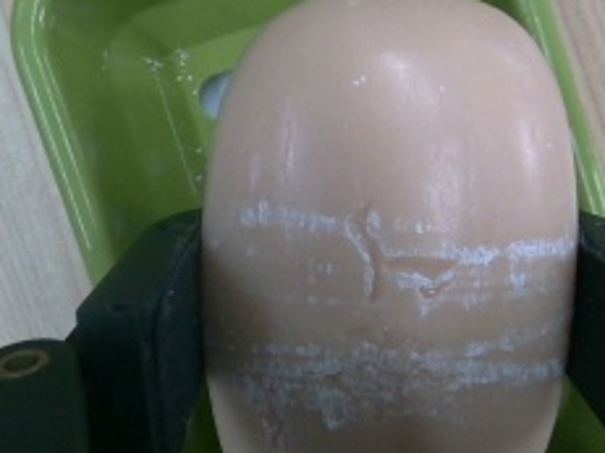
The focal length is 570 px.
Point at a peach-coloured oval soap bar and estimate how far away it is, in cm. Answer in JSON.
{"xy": [388, 226], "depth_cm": 7.4}
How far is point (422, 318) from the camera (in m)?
0.075
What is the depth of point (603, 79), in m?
0.133
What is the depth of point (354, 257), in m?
0.074
